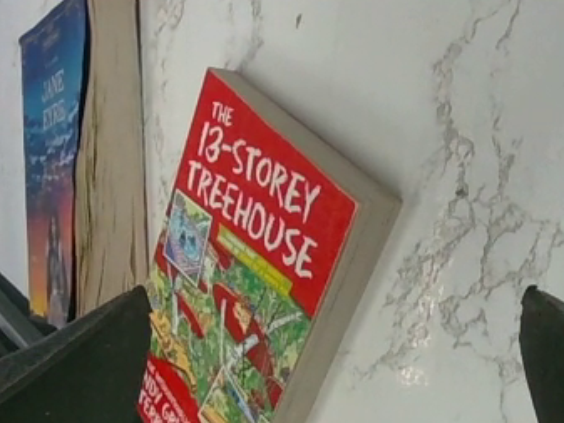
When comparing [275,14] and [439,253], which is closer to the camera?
[439,253]

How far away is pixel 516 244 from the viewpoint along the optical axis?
0.672 ft

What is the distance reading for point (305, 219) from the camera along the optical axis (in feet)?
0.83

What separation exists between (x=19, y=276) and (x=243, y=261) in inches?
14.71

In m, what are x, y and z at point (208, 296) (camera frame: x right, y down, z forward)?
(-0.034, 0.041, 0.317)

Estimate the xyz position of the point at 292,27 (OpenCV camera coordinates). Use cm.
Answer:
(0.5, -8.2, 29.4)

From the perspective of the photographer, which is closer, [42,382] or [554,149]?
[42,382]

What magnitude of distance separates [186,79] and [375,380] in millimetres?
199

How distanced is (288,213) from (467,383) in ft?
0.31

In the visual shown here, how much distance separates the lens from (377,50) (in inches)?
9.94

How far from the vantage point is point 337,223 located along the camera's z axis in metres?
0.24

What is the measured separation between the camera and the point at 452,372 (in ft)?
0.74

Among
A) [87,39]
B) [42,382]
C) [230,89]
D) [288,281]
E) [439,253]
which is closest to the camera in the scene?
[42,382]

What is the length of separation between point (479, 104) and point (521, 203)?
0.04 m

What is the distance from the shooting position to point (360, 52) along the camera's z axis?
10.23 inches

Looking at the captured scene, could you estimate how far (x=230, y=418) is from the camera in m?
0.30

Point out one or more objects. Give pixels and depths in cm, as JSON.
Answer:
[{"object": "Treehouse book", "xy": [246, 350], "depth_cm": 28.9}]

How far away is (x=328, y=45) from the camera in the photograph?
27.4cm
